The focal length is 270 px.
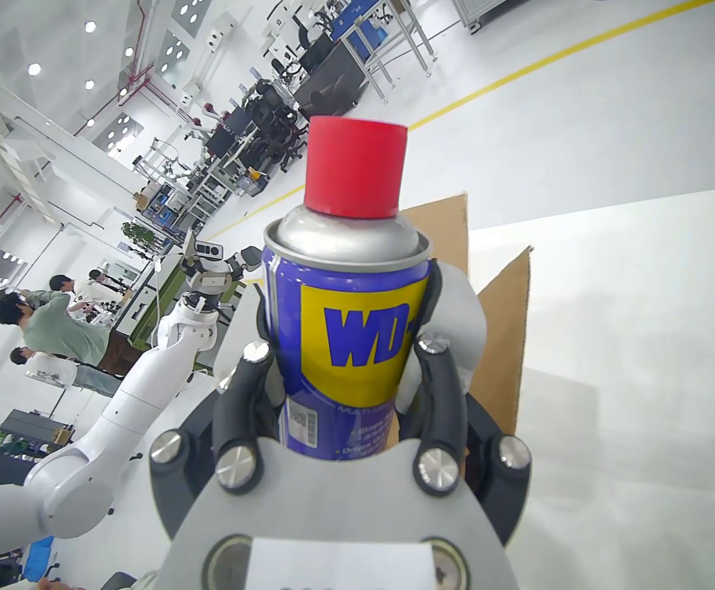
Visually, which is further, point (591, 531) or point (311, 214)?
point (591, 531)

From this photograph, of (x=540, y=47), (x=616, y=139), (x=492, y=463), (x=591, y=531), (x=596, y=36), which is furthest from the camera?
(x=540, y=47)

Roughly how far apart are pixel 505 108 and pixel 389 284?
7.251ft

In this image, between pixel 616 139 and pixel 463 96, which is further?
pixel 463 96

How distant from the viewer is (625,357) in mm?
278

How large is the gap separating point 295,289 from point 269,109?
17.135ft

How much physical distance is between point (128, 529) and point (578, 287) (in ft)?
10.315

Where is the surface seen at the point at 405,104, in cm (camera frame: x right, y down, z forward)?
(65.5, -193.8, 278.9)

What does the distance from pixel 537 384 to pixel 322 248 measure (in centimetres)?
39.1

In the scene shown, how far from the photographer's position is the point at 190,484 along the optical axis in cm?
6.1

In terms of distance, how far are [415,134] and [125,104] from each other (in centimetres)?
708.0

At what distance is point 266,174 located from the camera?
200.78 inches

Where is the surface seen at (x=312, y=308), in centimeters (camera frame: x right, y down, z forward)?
(-1.0, 0.7, 7.9)

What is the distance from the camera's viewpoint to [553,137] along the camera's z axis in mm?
1278

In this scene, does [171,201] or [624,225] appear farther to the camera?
[171,201]

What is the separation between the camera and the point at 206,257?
50.4cm

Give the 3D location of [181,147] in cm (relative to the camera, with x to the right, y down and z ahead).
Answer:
(-377.9, -314.0, 601.0)

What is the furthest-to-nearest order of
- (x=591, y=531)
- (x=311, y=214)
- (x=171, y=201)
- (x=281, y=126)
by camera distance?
(x=171, y=201), (x=281, y=126), (x=591, y=531), (x=311, y=214)

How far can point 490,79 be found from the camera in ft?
6.383

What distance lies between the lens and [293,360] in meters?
0.090

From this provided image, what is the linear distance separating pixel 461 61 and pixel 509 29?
0.462 meters

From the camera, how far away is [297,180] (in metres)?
3.889

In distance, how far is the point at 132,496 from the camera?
2067mm
